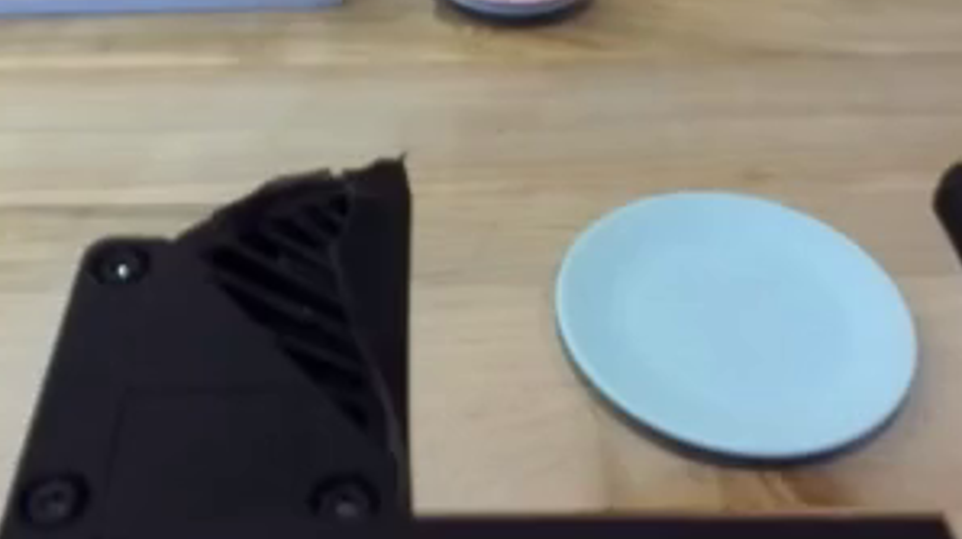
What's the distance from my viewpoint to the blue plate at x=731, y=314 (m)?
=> roughly 0.391 meters
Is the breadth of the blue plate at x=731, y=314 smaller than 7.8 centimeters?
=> no
